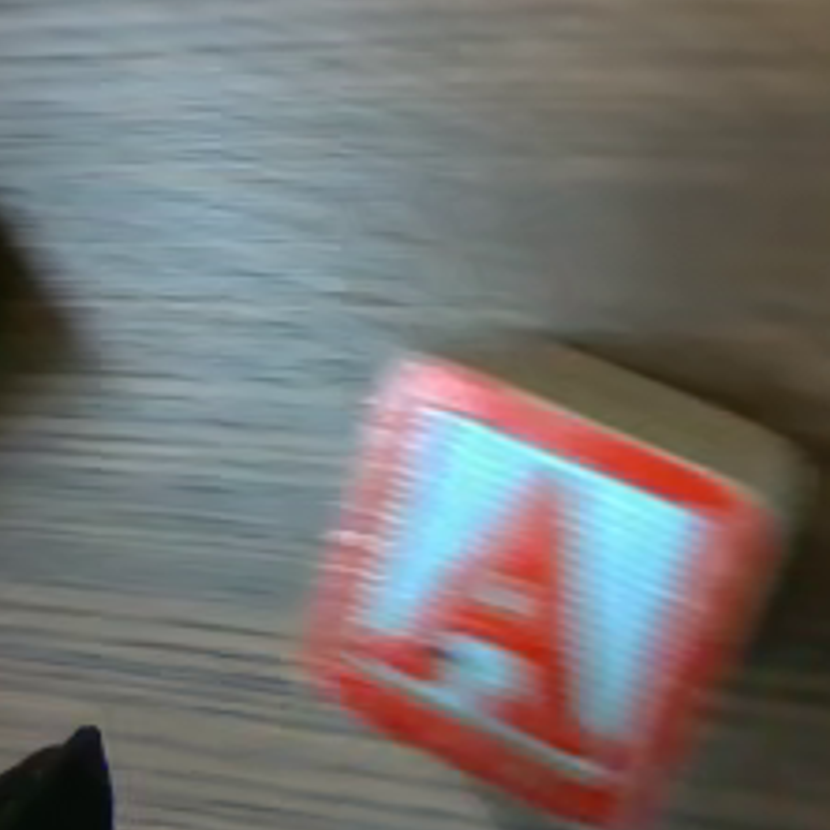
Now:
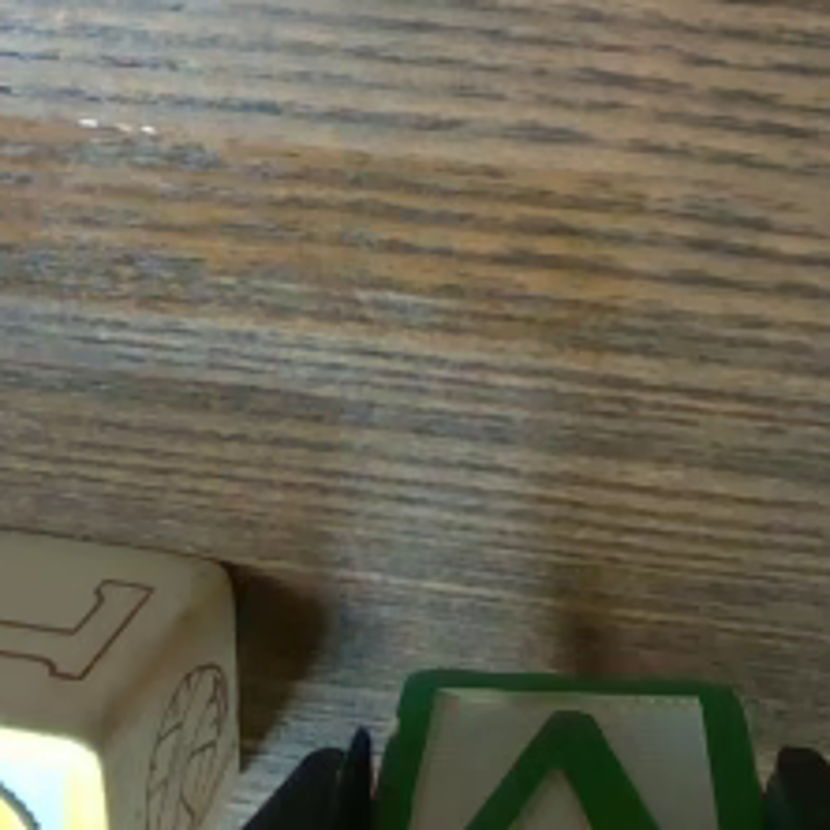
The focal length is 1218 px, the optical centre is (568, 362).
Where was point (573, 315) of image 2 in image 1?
out of view
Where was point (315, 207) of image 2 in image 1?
out of view
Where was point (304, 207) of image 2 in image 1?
out of view
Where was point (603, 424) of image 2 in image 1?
out of view
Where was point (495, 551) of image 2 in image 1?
out of view
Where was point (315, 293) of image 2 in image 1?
out of view
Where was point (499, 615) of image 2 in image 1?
out of view
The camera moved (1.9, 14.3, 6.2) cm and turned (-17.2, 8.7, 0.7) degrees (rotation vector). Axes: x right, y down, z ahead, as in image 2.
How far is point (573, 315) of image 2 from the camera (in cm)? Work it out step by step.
Match in image 1: out of view, so can't triangulate
Estimated depth ≈ 11.3 cm
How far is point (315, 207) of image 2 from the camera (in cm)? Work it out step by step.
Match in image 1: out of view, so can't triangulate
Estimated depth ≈ 11.2 cm
